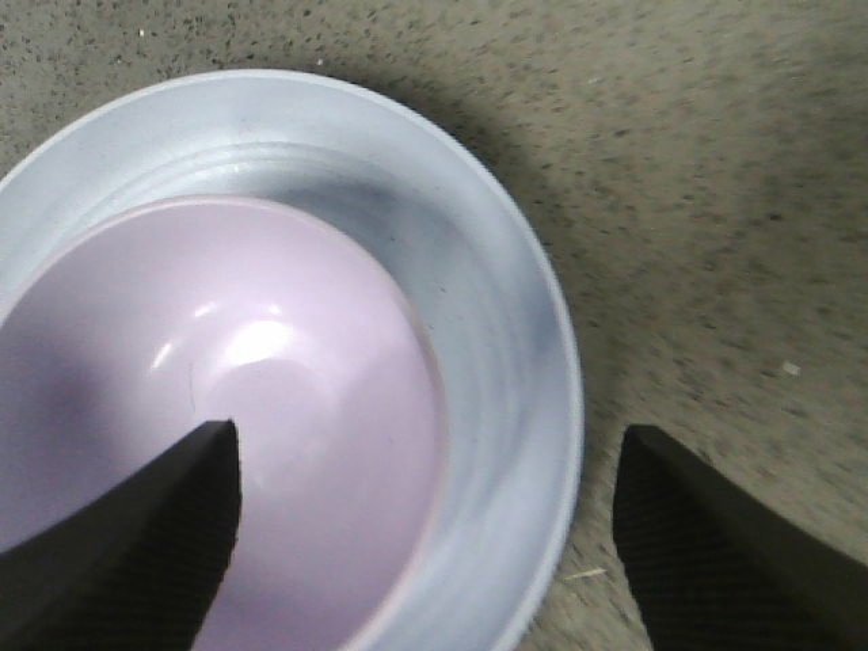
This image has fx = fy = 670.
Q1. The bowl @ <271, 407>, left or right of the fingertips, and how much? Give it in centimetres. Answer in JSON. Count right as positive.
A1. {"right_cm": -5.2}

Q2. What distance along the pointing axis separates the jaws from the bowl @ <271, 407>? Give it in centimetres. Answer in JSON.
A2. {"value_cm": 8.6}

